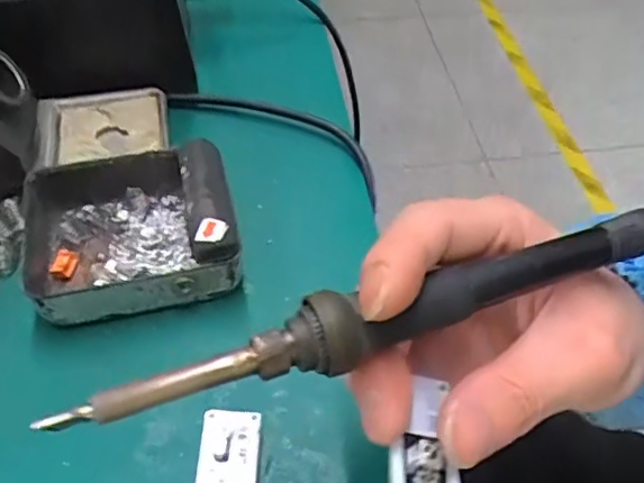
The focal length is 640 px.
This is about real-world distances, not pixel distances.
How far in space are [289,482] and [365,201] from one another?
0.15m

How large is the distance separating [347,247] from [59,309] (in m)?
0.14

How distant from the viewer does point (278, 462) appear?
250 mm

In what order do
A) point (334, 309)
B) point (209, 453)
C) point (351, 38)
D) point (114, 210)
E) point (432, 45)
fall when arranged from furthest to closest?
point (351, 38), point (432, 45), point (114, 210), point (209, 453), point (334, 309)

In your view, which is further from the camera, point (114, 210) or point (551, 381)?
point (114, 210)

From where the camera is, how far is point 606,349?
0.19 m

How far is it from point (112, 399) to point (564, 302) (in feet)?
0.45

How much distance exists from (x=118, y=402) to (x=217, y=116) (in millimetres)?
246

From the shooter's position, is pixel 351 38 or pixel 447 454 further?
pixel 351 38

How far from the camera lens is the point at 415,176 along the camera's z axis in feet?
4.62

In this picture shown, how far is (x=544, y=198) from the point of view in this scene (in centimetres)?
137.8

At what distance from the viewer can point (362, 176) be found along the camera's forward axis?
13.73 inches

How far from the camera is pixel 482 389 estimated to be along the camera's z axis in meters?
0.18

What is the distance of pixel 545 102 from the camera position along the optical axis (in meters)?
1.54

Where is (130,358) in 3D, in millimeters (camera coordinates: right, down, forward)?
(-83, 51, 278)

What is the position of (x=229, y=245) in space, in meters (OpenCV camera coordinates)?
(-0.040, 0.002, 0.276)

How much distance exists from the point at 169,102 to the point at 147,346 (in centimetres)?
16.4

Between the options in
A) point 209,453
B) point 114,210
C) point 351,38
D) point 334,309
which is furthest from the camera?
point 351,38

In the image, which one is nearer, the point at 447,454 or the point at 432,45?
the point at 447,454

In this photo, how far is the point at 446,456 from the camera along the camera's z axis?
180mm

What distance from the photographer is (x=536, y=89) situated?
60.16 inches

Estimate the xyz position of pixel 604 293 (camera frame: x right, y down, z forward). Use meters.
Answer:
(0.092, 0.017, 0.208)

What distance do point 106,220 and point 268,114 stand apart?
0.12 meters
